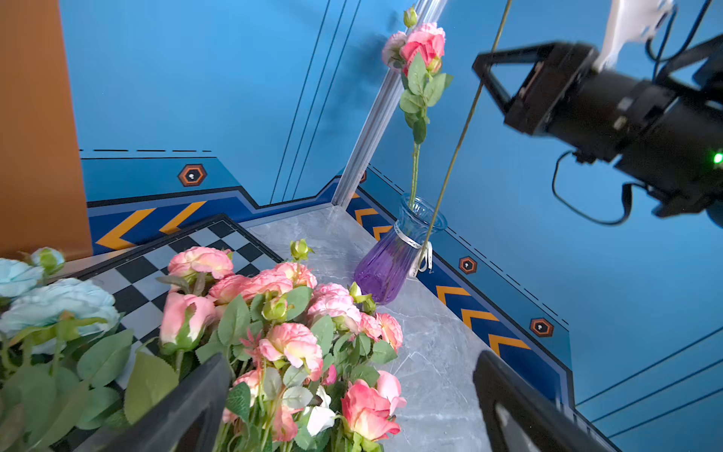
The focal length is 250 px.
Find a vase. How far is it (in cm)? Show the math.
Position in the image: (385, 266)
Edges: (381, 239), (417, 262)
Span in pixels = sqrt((417 - 381)**2 + (262 - 239)**2) = 43 px
True span ~ 8.3 cm
Depth = focal length * true span / span in pixels = 250 * 8.3 / 43 = 48.3 cm
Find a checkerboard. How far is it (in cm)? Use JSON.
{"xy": [126, 275], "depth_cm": 34.2}
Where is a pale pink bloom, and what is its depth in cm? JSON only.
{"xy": [204, 259], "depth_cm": 33.5}
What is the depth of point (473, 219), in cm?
63.2
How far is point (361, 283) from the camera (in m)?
0.547
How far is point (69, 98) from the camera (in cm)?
28.2
